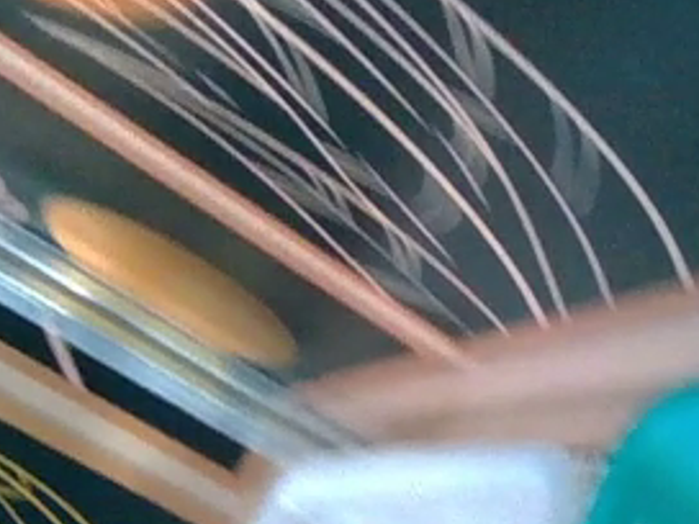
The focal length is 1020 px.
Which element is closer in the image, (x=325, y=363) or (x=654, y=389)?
(x=654, y=389)

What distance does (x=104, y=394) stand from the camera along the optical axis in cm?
74.2

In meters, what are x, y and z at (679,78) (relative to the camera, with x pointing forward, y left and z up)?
(0.274, -0.091, 0.051)

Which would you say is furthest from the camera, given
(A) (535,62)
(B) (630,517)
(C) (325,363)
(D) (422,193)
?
(C) (325,363)

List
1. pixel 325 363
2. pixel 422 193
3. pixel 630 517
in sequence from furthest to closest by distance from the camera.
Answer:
pixel 325 363 > pixel 422 193 > pixel 630 517

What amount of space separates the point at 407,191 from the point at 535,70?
112mm

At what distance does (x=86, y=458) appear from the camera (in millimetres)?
729

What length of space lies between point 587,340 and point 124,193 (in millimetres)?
263

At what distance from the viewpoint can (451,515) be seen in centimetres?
51.2

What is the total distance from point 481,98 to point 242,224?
8.55 inches

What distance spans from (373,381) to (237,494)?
0.18 metres

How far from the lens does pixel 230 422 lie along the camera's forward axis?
76.1cm

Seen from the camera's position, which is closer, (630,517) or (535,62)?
(535,62)

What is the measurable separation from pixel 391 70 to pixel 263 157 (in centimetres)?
11.5

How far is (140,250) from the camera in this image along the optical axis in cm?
63.3

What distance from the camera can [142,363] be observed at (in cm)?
74.3

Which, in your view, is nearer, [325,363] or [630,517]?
[630,517]

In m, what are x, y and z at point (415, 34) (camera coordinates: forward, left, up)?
(0.319, -0.021, 0.070)

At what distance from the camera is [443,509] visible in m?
0.52

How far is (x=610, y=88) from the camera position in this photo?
293mm

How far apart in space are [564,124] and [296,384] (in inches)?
17.37

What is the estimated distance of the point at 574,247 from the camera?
0.38 m

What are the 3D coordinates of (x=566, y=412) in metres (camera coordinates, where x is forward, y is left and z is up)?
(0.509, -0.111, -0.077)
